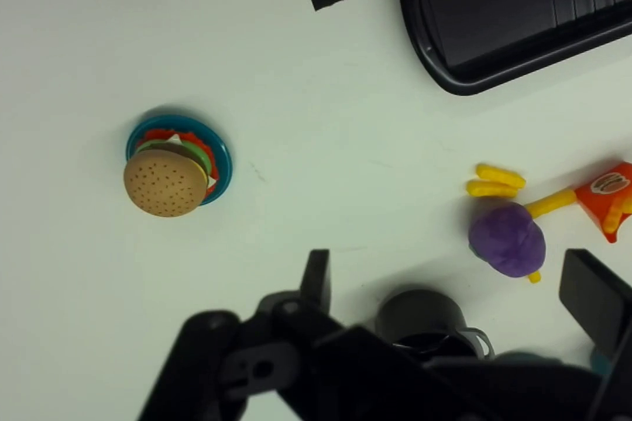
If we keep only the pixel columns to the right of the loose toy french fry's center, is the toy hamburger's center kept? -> no
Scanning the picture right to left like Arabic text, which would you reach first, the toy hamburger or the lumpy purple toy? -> the lumpy purple toy
